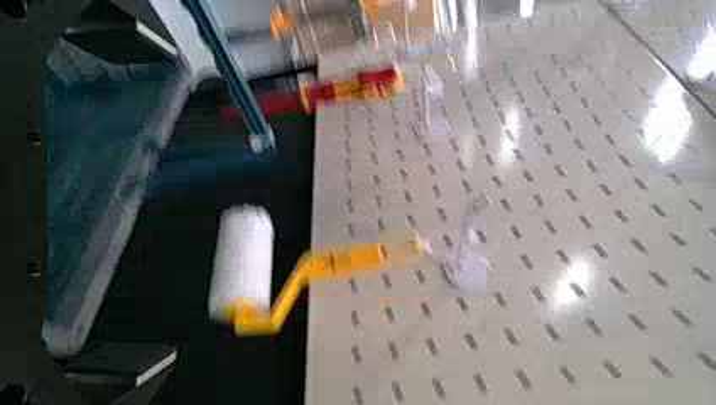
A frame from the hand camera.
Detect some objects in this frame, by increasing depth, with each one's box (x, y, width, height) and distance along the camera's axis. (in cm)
yellow paint roller: [209, 206, 218, 130], 26.1 cm
clear plastic hook: [429, 194, 64, 101], 30.0 cm
white perforated board: [306, 3, 410, 402], 33.7 cm
clear plastic hook: [412, 64, 39, 74], 41.6 cm

